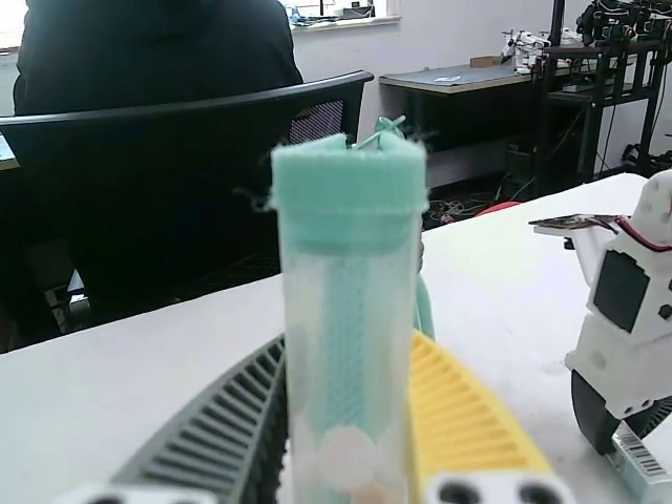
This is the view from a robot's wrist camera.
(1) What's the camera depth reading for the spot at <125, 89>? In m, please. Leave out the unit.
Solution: 0.726
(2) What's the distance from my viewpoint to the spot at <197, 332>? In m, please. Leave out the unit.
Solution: 0.469
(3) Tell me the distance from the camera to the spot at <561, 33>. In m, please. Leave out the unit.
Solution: 2.096
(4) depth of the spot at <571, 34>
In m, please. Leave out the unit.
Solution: 2.295
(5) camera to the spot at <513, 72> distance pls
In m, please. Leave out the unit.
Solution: 2.199
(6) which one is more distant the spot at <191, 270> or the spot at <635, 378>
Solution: spot at <191, 270>
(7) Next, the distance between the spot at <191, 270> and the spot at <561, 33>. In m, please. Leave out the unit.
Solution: 2.083
